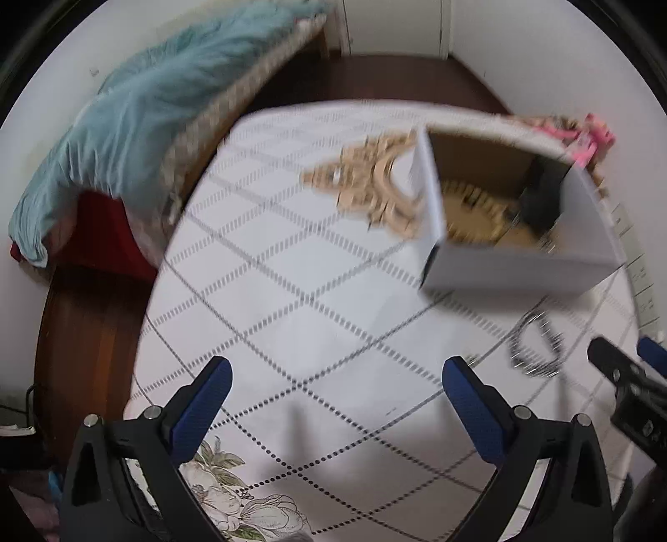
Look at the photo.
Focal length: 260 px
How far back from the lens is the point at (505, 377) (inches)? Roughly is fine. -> Around 6 inches.
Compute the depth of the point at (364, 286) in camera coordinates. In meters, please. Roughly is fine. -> Depth: 0.20 meters.
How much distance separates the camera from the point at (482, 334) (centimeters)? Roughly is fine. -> Close to 17 centimeters.
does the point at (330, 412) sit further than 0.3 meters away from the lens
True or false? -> False
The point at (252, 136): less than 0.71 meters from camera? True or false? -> True
